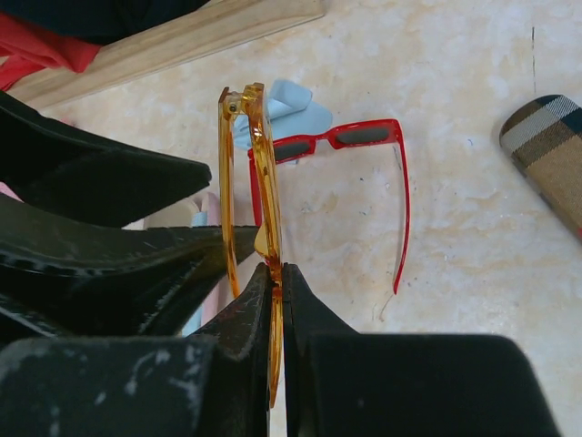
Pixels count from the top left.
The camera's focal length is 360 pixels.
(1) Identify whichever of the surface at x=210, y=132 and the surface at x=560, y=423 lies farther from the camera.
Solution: the surface at x=210, y=132
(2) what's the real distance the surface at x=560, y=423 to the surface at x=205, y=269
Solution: 30 centimetres
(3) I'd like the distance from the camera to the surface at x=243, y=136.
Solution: 38 centimetres
